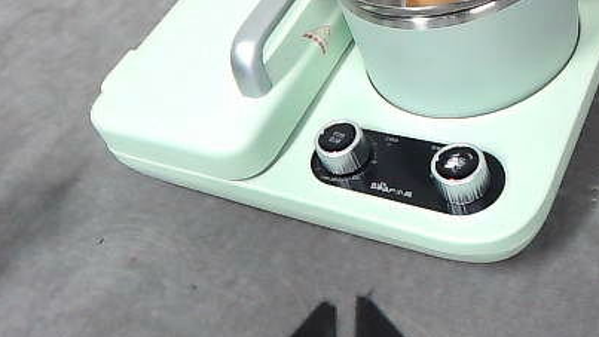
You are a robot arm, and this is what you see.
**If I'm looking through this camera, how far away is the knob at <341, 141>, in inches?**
17 inches.

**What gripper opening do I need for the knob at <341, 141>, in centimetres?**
3 centimetres.

